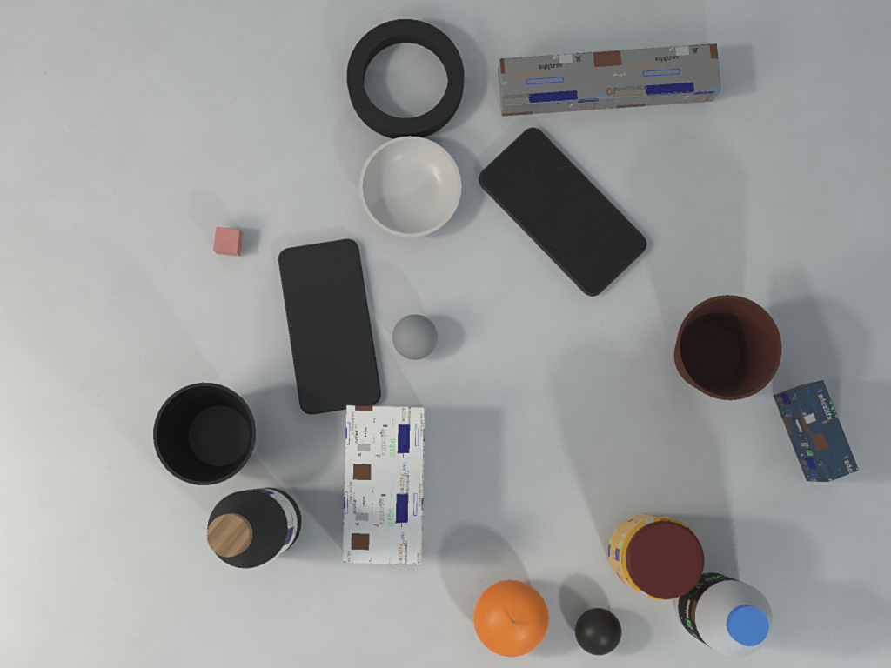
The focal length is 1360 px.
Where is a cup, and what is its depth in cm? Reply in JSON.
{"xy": [728, 348], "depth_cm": 120.2}
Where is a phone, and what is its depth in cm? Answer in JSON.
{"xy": [329, 326], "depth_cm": 119.6}
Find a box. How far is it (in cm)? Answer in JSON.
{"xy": [815, 432], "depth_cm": 113.2}
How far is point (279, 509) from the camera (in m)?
1.054
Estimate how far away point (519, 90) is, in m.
1.189
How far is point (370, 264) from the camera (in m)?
1.210
